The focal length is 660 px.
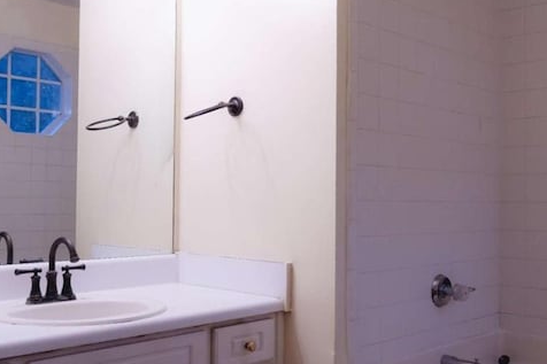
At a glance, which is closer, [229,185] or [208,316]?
[208,316]

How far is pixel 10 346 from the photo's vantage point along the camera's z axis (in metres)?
1.38

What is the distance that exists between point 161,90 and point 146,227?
0.50 metres

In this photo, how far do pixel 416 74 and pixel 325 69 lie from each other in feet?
1.39

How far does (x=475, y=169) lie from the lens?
2.41m

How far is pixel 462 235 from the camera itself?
2335mm

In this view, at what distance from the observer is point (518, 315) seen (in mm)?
2480

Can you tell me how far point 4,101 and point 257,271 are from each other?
0.93 metres

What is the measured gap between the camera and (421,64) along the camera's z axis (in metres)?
2.17

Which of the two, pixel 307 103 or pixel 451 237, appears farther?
pixel 451 237

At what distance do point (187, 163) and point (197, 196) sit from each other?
0.43 ft

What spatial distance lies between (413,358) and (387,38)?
39.5 inches

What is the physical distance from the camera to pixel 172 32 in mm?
2366

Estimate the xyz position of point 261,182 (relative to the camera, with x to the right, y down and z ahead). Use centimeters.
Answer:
(-4, 0, 204)

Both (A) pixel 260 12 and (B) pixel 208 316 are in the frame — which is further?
(A) pixel 260 12

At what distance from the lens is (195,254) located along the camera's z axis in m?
2.24

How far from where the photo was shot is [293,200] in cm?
194

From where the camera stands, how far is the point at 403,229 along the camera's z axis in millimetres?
2079

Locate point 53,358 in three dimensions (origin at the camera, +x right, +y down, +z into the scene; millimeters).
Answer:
(-490, 394, 1466)

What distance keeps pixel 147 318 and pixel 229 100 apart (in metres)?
0.81

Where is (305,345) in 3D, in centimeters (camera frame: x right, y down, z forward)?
(9, 47, 191)
